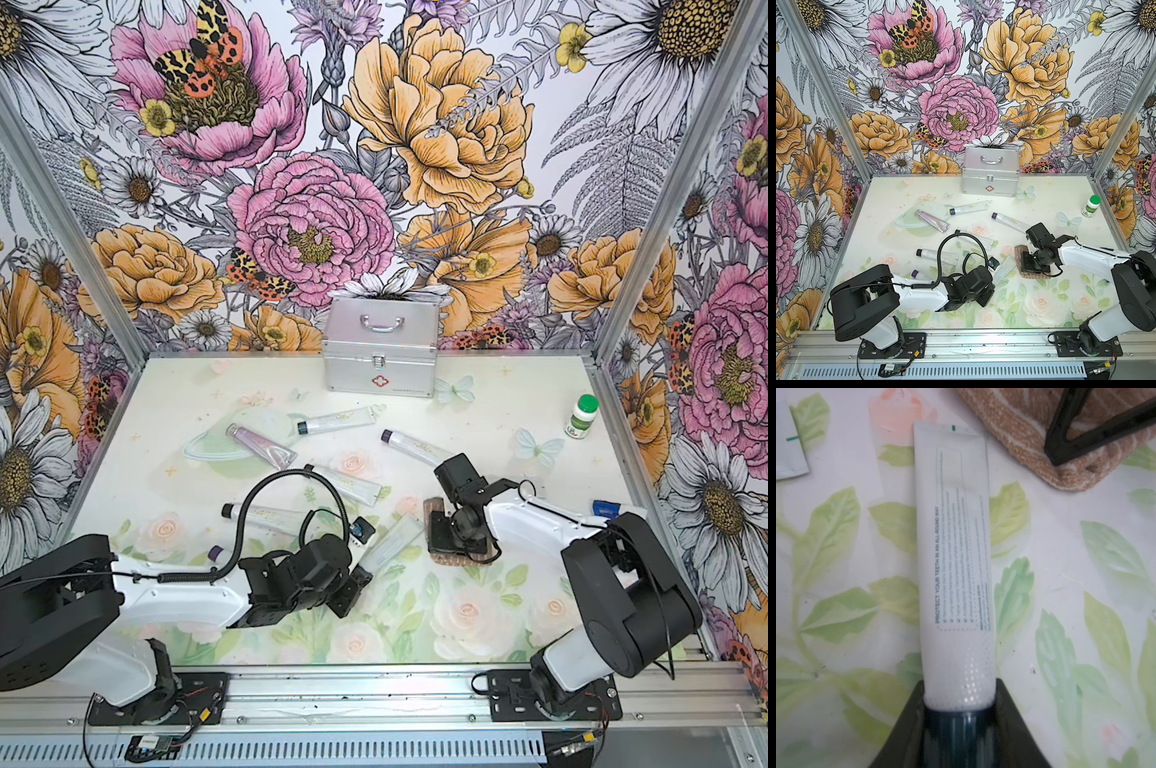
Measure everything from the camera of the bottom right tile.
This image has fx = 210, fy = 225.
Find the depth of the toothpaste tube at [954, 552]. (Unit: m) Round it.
0.10 metres
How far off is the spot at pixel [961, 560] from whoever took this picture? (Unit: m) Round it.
0.10 metres
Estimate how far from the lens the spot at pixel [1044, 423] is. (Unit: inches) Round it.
5 inches
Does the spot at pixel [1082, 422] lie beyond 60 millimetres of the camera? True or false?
True
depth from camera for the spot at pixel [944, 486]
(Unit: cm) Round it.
11 centimetres
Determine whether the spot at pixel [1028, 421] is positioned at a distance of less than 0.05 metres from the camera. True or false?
False
